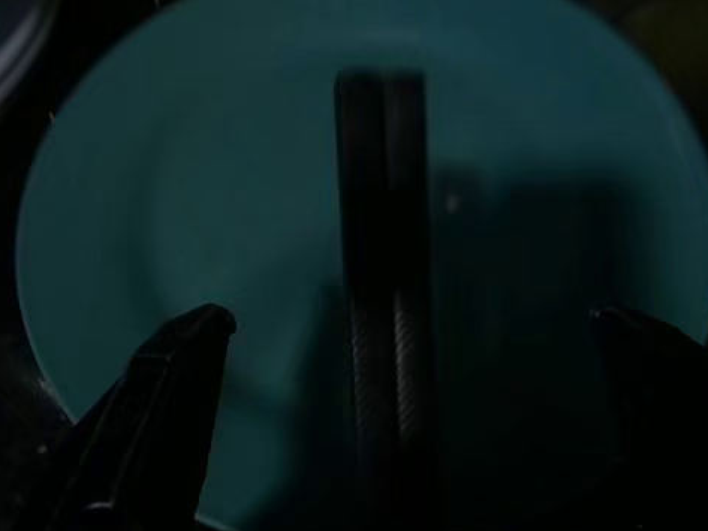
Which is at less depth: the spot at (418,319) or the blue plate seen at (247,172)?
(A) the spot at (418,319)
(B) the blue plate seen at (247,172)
(A) the spot at (418,319)

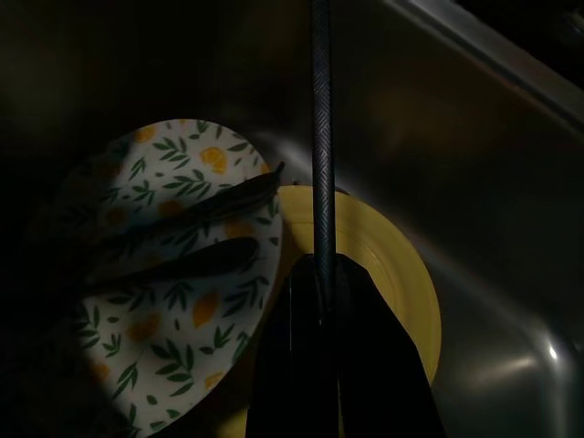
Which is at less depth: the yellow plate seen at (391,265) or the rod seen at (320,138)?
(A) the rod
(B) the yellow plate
(A) the rod

